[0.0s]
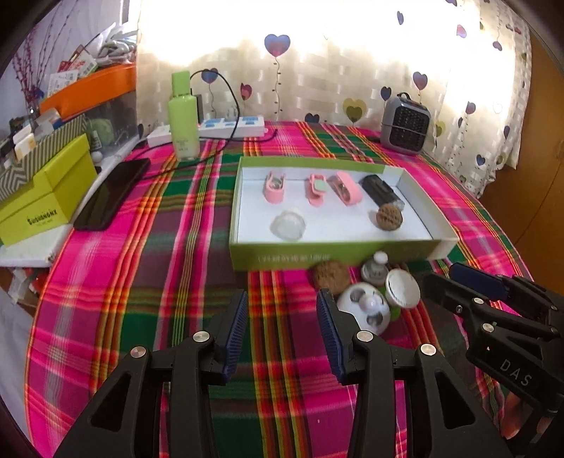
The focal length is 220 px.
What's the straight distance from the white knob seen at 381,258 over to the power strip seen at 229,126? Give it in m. 0.375 metres
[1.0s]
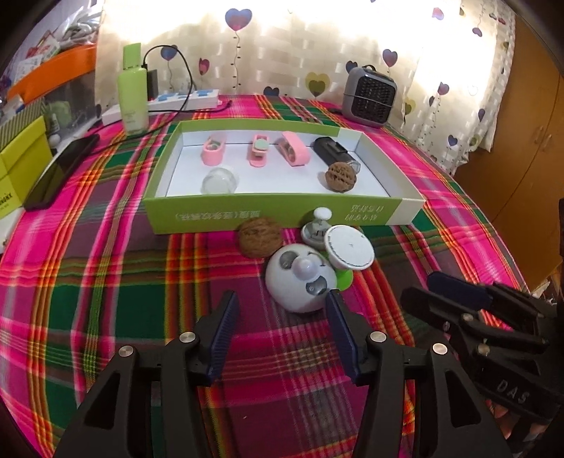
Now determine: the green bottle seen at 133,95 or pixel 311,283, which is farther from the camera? the green bottle seen at 133,95
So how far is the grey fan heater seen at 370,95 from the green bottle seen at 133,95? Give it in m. 0.440 metres
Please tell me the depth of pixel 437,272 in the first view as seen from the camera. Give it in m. 0.193 metres
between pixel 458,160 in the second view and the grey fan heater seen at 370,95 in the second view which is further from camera pixel 458,160 in the second view
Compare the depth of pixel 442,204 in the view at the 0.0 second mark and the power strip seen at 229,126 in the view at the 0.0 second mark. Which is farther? the power strip seen at 229,126 in the view at the 0.0 second mark
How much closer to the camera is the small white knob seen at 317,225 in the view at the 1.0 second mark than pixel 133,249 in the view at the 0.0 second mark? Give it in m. 0.038 metres
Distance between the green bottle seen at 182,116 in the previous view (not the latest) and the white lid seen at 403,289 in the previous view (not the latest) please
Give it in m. 0.352 metres
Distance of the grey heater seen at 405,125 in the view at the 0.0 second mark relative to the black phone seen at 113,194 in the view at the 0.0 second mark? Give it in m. 0.563 metres
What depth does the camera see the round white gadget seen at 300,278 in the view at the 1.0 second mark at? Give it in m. 0.121 metres
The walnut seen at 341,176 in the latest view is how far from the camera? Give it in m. 0.194 metres
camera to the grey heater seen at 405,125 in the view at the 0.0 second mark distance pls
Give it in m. 0.372 metres
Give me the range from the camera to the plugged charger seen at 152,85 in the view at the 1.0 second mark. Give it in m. 0.284 metres
